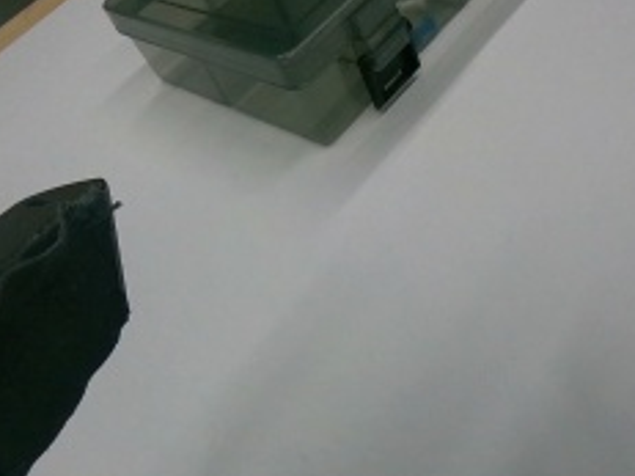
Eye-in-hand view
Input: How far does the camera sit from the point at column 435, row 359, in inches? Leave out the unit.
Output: 6.6
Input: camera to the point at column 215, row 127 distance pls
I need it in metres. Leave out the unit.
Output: 0.274
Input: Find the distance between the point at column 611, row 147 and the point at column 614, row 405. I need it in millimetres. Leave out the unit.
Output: 89
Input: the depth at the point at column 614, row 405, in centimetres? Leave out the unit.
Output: 14.4
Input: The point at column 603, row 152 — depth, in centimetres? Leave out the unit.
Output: 19.1
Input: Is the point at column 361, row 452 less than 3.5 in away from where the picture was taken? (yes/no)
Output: no
